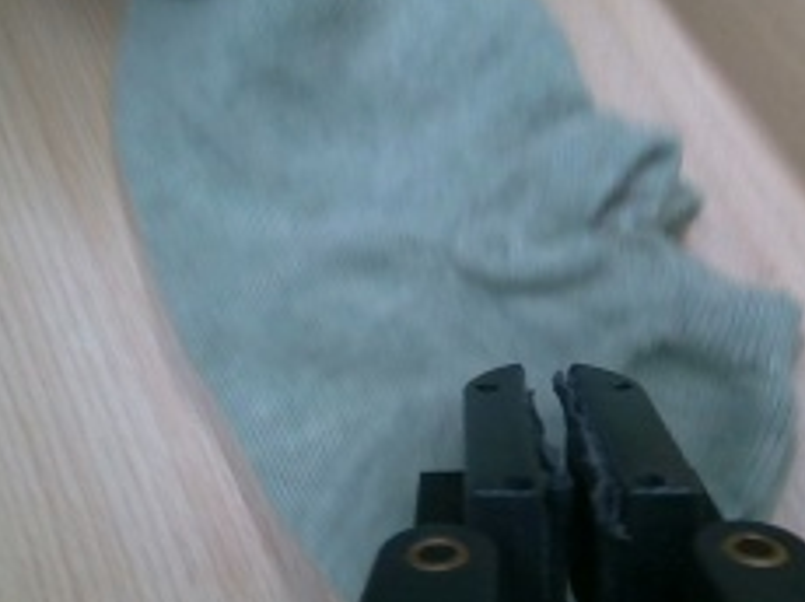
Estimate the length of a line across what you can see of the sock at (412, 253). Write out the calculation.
Actual size ~ 9.5 cm
Opposite edges: (167, 305), (698, 193)
Size in the image = sqrt((698 - 167)**2 + (305 - 193)**2) = 543 px
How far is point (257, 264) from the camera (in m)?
0.12
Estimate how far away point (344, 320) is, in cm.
11.3
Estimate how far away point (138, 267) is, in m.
0.13
